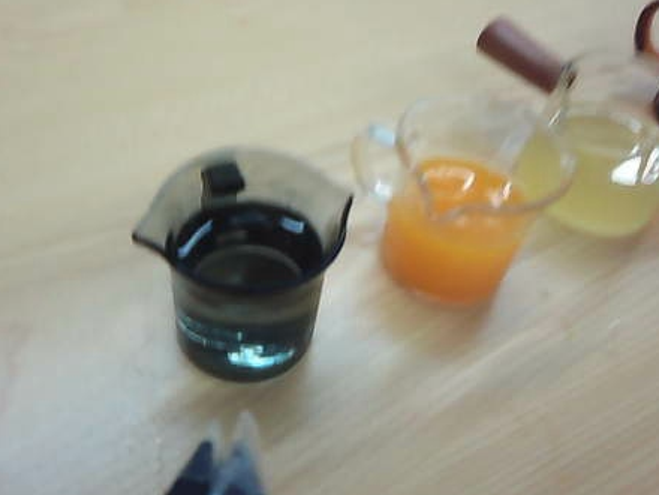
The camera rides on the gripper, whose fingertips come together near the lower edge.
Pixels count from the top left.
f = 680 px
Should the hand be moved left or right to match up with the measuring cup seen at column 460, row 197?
right
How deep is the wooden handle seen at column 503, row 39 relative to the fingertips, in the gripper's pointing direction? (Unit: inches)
9.5 inches
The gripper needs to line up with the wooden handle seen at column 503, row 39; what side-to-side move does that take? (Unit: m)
0.106 metres right
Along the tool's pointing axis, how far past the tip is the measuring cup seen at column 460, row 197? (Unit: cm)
14.8 centimetres
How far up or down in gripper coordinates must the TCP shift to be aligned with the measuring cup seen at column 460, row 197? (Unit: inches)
1.5 inches down
